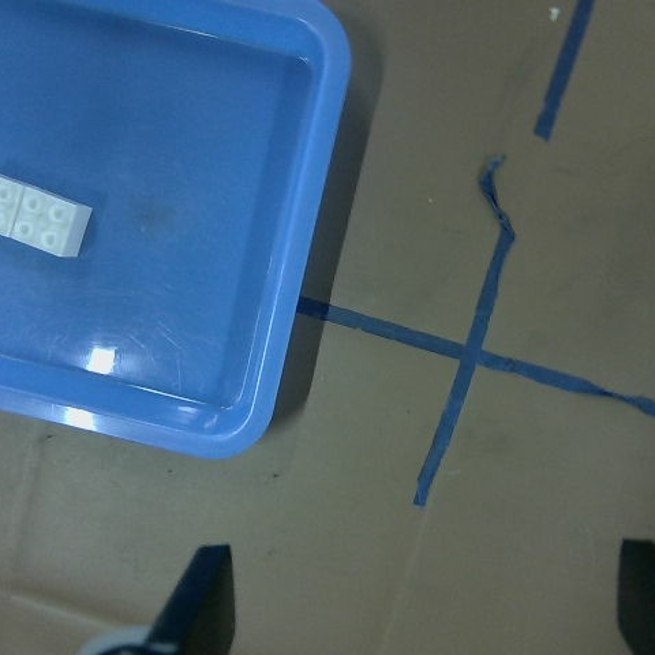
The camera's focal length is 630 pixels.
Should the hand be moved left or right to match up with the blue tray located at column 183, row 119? left
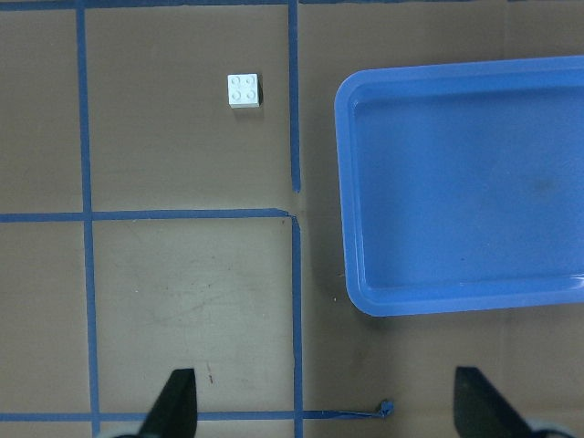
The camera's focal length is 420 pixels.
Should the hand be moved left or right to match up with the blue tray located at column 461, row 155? right
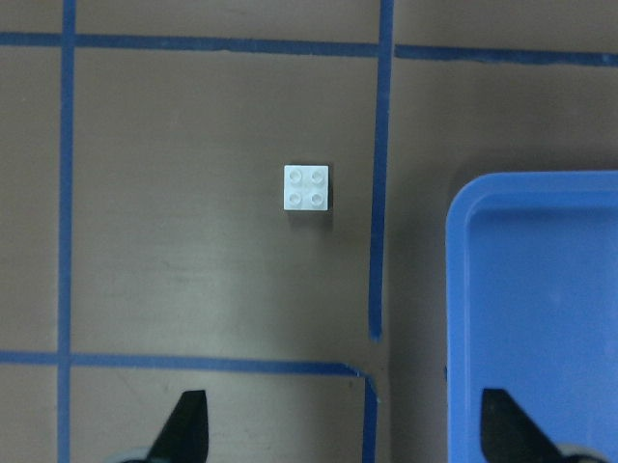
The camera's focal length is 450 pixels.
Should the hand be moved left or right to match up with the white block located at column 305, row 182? left
